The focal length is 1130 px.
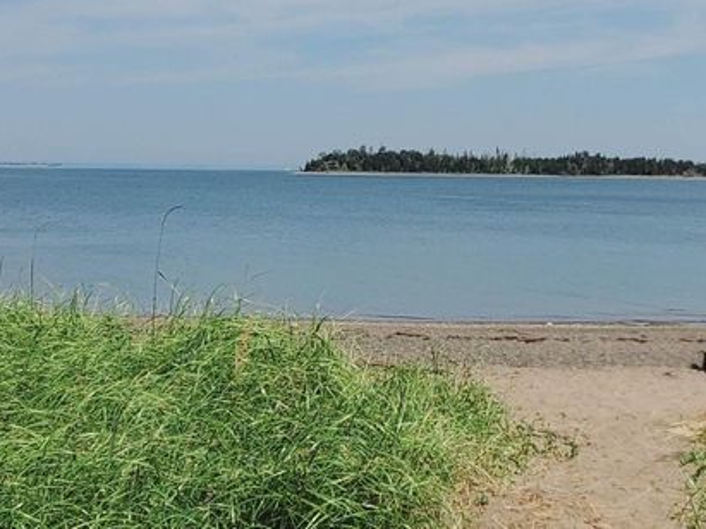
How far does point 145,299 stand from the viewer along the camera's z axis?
18.5 m

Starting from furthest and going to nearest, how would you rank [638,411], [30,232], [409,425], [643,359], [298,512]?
[30,232] → [643,359] → [638,411] → [409,425] → [298,512]

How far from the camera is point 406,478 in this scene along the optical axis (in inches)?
188

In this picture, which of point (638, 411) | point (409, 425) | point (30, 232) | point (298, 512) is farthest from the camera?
point (30, 232)

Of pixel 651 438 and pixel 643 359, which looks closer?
pixel 651 438

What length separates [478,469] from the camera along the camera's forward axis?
6.00 meters

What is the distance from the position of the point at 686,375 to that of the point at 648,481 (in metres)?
4.72

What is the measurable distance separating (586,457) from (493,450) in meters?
0.80

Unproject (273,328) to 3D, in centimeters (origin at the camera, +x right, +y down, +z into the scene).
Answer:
(-44, 37, 642)

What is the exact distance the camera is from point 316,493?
4.49m

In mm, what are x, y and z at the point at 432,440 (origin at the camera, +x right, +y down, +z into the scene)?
(390, 866, 5487)

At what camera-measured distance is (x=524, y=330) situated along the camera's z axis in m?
15.8

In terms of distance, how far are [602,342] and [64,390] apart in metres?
10.1

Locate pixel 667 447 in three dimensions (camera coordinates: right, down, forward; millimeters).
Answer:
(2055, 1198, 7163)

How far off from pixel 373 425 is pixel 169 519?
1300 millimetres

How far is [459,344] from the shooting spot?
14109 millimetres

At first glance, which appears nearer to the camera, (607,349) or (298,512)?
(298,512)

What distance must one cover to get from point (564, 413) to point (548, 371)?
2562 millimetres

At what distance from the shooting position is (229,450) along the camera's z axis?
4714 millimetres

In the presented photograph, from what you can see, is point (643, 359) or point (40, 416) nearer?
point (40, 416)

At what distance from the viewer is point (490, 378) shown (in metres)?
10.0

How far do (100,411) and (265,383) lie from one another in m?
0.86

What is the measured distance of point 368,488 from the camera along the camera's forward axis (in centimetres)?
465
